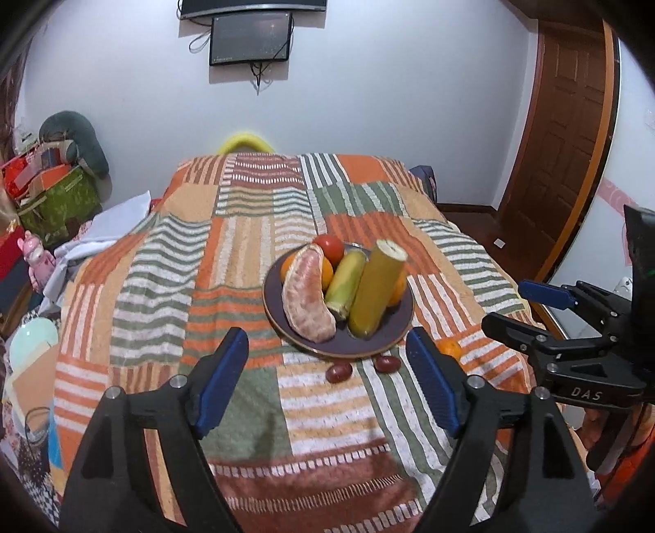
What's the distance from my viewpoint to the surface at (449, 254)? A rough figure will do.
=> The depth is 43 centimeters.
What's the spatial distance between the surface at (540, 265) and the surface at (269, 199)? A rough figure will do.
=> Just about 204 centimeters.
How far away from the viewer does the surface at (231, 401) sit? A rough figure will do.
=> Depth: 20 centimeters.
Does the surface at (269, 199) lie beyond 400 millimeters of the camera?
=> Yes.
